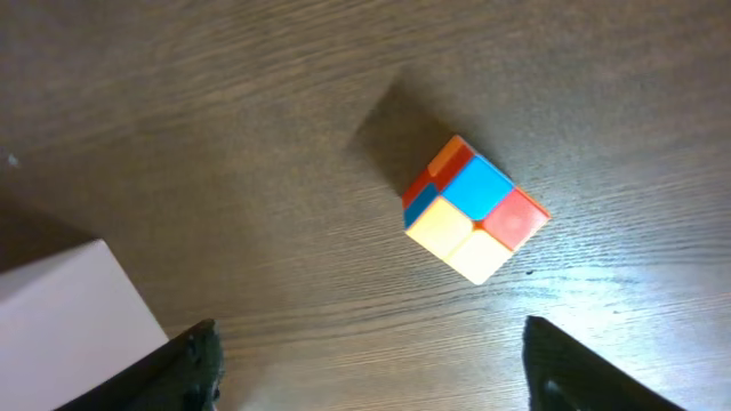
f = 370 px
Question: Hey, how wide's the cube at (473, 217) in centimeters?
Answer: 6.2 cm

